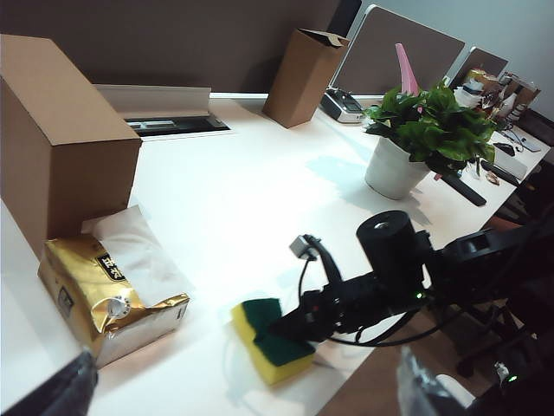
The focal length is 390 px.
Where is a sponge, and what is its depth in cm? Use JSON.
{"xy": [280, 357], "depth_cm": 45.8}
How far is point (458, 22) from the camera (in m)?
3.355
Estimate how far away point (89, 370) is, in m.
0.089
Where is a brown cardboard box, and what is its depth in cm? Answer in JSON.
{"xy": [70, 152], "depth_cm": 37.7}
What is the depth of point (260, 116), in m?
1.092
